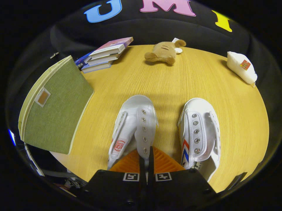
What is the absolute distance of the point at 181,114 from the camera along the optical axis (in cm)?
19.5

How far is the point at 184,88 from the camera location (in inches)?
9.92

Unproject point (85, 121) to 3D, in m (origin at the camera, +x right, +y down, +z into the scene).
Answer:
(-0.167, 0.054, 0.252)

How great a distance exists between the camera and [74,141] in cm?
22.0

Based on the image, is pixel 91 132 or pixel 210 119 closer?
pixel 210 119

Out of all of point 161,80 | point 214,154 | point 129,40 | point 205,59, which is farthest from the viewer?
point 129,40

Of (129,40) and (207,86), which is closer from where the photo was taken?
(207,86)

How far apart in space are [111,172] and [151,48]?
618mm

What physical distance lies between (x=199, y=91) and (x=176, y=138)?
0.17 m

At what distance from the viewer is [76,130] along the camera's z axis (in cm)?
23.7

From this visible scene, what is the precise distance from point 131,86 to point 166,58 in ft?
0.58

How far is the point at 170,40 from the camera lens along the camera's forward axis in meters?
0.47

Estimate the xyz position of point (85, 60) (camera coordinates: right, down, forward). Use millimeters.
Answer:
(-290, -265, 384)

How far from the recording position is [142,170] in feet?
0.25

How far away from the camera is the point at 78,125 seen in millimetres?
248

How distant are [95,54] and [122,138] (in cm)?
40.4

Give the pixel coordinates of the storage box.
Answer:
[56, 107]

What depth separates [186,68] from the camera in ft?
1.00
